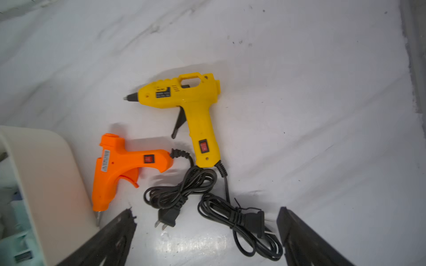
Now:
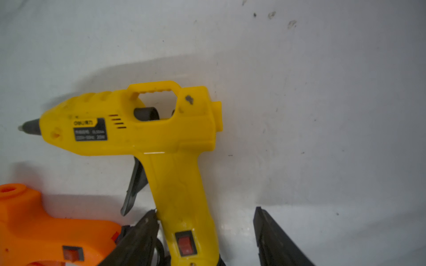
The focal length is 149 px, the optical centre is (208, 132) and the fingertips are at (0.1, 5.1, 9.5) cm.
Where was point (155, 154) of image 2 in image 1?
[191, 101]
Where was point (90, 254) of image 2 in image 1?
[158, 158]
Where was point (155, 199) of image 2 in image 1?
[189, 125]
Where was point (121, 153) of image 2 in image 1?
[174, 105]
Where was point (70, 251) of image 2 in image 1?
[148, 157]
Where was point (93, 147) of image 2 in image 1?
[163, 101]
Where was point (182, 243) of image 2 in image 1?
[202, 146]
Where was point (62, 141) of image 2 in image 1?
[149, 99]
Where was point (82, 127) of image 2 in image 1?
[160, 91]
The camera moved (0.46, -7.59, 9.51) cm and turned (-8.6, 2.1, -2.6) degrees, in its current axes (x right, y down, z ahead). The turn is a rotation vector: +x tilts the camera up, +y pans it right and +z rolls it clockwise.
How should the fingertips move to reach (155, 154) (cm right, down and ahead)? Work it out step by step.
Same point in image 1: (191, 101)
Lens distortion: small, but non-square pixels can throw off triangulation
Estimated depth ~ 7.7 cm
Right of the camera = (x - centre x) * depth / focal length = (155 - 208) * 7.7 / 149 = -2.7 cm
Down from the camera = (y - centre y) * depth / focal length = (154 - 132) * 7.7 / 149 = 1.1 cm
Offset = (right, down, depth) - fingertips = (-2.7, 1.1, 7.7) - (0.1, 5.1, 9.5) = (-2.8, -4.0, -1.8) cm
Between the fingers? no
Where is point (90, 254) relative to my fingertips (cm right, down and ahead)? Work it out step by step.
Same point in image 1: (158, 158)
Lens distortion: small
With the camera's turn undone = (158, 158) rotated by (8.6, -2.1, 2.6) degrees = (152, 133)
Disparity in y = 133 - 254 = -121 px
Pixels from centre = 133 - 132 = 1 px
Depth = (focal length * move down - pixels from centre * move ahead) / disparity = (149 * (-7.59) - 1 * 9.51) / (-121) = (-1130.91 - 9.51) / (-121) = -1140.42 / (-121) = 9.4 cm
Right of the camera ~ -7.5 cm
Down from the camera ~ 7.2 cm
Offset = (right, down, depth) - fingertips = (-7.5, 7.2, 9.4) - (0.1, 5.1, 9.5) = (-7.6, 2.1, -0.1) cm
Between the fingers? no
